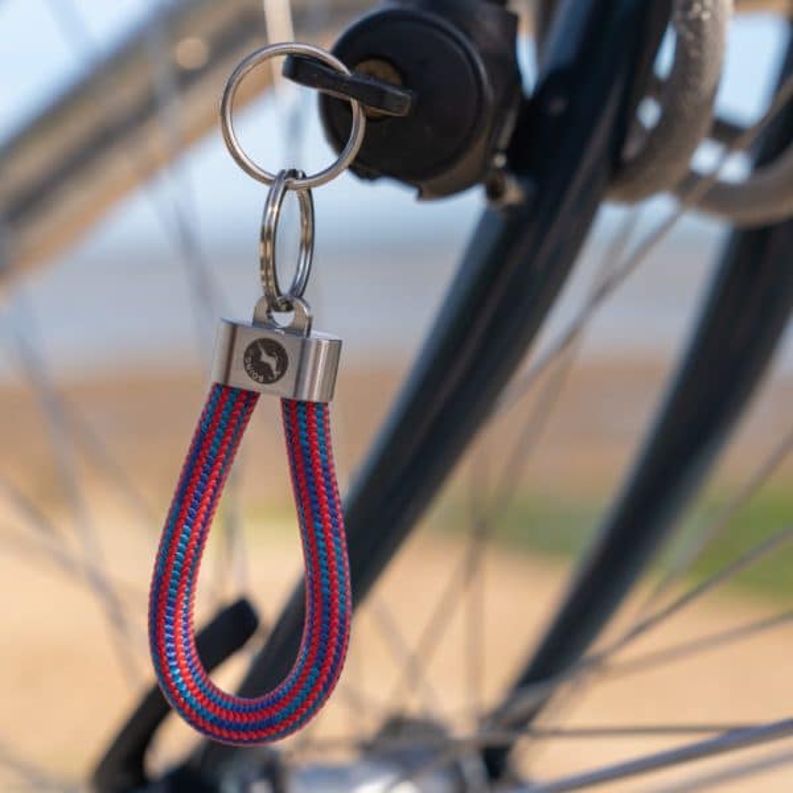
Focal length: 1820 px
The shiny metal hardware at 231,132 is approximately 3.0 cm in width.
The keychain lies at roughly 37.5 cm from the camera.
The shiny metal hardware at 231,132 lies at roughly 36.2 cm from the camera.
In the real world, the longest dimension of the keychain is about 14.5 cm.
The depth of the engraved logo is 36.7 cm.
